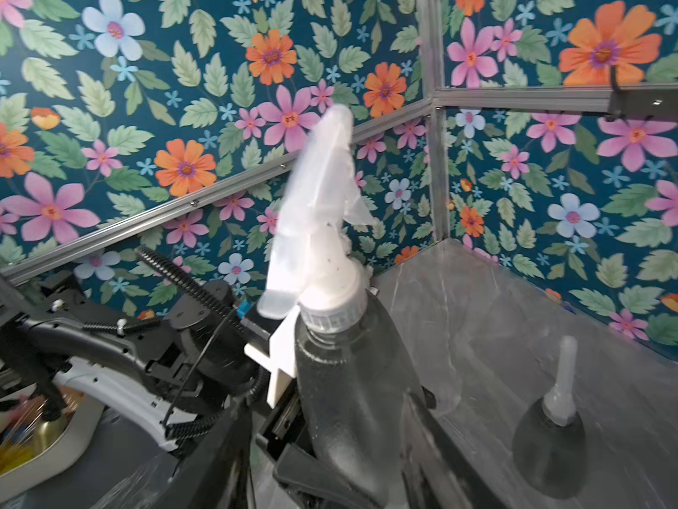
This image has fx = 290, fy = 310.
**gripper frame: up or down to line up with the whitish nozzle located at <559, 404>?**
down

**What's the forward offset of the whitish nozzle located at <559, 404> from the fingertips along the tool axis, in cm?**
15.9

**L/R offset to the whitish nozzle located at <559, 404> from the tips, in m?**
0.276 right

